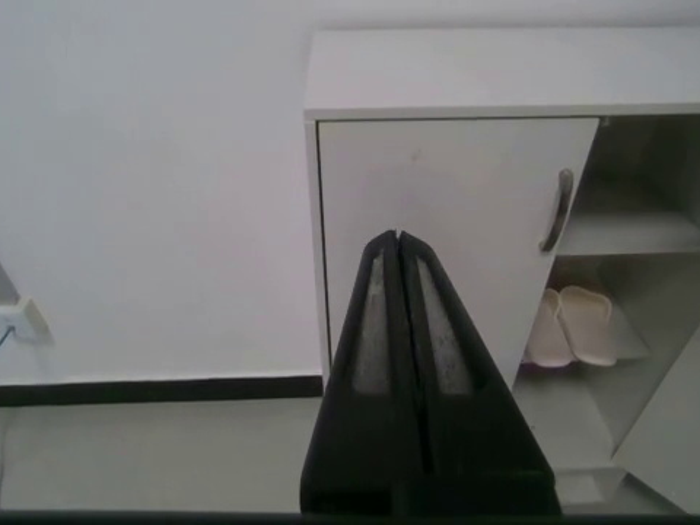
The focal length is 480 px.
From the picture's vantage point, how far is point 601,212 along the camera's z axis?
2.017 feet

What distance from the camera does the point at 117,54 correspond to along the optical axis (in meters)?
0.586

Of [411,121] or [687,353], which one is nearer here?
[411,121]

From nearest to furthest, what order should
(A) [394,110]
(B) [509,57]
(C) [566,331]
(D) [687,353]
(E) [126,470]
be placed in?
(A) [394,110] < (B) [509,57] < (D) [687,353] < (C) [566,331] < (E) [126,470]

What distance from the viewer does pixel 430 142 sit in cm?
38.6

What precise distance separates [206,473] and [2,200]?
1.873 feet

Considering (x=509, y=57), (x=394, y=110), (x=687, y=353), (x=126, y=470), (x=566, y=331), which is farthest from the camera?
(x=126, y=470)

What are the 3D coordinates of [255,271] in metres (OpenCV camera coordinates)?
(-0.157, 0.016, 0.802)

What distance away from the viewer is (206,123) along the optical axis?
2.107ft

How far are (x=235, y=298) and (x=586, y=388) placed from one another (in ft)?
2.142

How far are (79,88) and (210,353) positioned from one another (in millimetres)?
510

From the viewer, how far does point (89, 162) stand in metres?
0.670

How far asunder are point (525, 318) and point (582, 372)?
0.441 meters

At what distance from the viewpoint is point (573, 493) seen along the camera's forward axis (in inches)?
33.52

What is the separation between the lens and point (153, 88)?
61.3 centimetres

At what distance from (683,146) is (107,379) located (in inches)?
41.28

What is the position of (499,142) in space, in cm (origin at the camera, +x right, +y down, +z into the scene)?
(12.1, -9.7, 38.9)

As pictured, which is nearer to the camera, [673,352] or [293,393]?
[673,352]

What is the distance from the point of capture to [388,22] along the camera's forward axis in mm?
576

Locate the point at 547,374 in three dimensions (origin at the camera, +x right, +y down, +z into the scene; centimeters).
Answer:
(37.1, 21.0, 89.2)

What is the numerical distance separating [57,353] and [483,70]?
2.919 feet

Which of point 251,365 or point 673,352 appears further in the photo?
point 251,365

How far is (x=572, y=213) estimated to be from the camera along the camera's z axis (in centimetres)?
60.8
